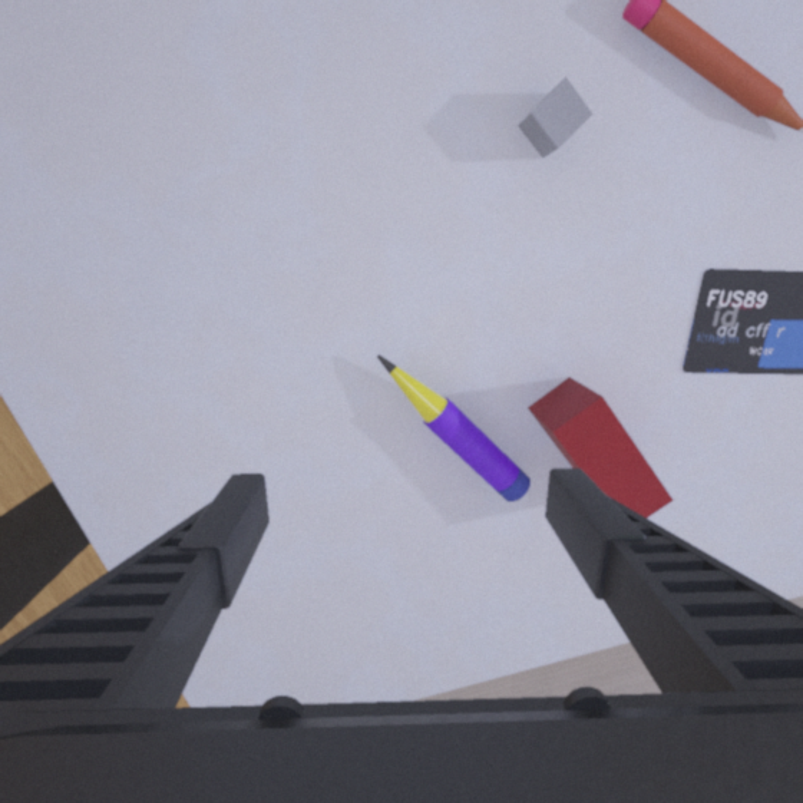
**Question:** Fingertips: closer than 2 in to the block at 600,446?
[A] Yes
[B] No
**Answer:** B

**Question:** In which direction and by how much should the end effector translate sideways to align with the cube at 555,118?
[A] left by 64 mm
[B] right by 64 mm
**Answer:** B

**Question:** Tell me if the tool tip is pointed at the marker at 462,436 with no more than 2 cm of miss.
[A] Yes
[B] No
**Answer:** B

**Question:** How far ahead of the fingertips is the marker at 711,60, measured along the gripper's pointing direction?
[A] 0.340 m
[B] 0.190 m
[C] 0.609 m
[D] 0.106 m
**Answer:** D

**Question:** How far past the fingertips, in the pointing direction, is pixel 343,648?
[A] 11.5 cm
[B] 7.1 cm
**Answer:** A

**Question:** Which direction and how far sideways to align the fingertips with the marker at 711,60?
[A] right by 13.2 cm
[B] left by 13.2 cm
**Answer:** A

